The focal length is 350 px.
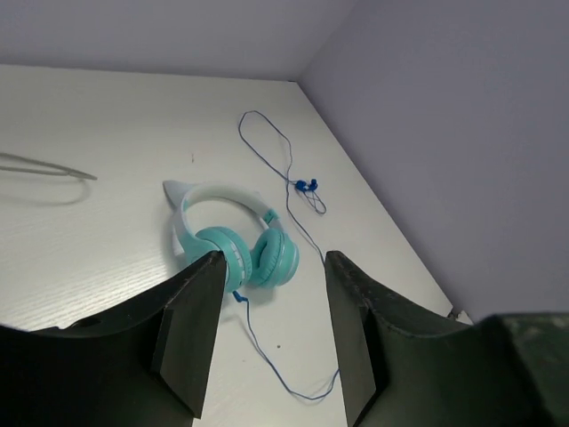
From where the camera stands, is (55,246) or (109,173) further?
(109,173)

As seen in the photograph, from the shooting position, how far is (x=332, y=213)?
2.389 feet

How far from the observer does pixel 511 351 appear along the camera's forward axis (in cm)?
3.2

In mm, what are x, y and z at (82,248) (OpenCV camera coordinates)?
(-237, 35, 398)

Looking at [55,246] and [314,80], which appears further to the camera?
[314,80]

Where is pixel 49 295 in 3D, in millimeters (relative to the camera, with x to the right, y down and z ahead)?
(-246, 80, 355)

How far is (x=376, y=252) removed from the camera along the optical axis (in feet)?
2.467

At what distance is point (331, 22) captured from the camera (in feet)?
2.666

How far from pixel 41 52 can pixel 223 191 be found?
0.314 meters

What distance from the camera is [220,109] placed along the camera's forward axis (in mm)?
683

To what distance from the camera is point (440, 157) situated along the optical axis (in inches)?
30.91

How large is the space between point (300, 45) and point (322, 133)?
213 mm

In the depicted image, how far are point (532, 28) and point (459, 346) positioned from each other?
2.662 ft

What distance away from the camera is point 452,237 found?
2.670 feet

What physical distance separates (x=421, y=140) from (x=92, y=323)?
832 millimetres

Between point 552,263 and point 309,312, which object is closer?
point 309,312

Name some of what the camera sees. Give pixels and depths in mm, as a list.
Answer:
- headphones [271,256]: 475 mm

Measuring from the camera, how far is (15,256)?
0.355 m
